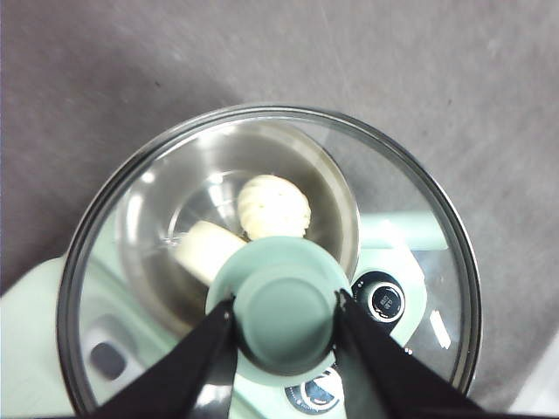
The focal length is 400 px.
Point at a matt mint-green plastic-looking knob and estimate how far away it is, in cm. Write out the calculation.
Location: (284, 279)
Edge pixels: (259, 382), (289, 237)
Span in the image = √((289 - 259)² + (382 - 237)²) = 148 px
Physical span ≈ 4.2 cm
Depth = focal length × physical span / span in the image = 400 × 4.2 / 148 = 11.4 cm
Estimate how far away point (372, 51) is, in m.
0.460
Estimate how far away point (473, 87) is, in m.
0.469
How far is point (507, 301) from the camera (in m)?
0.420
